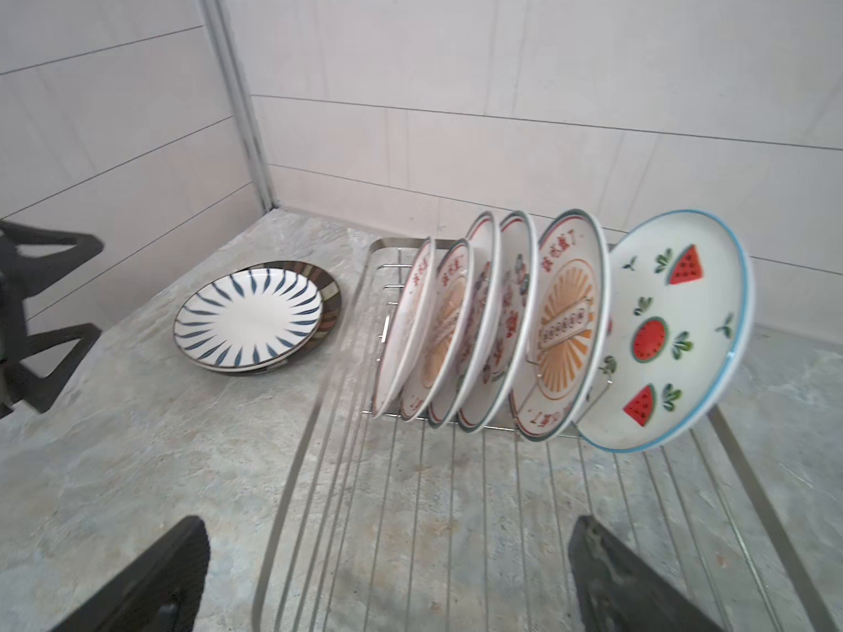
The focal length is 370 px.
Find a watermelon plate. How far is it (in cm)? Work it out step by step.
Location: (672, 330)
Edge pixels: (648, 448), (698, 210)
Apparent size = √((698 - 648)² + (448 - 210)²) = 243 px
True size ≈ 18.0 cm
Depth = focal length × true size / apparent size = 370 × 18.0 / 243 = 27.4 cm
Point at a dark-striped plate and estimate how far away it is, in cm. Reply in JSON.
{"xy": [249, 319], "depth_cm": 53.3}
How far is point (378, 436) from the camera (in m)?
0.41
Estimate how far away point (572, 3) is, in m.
0.41
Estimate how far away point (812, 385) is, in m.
0.41
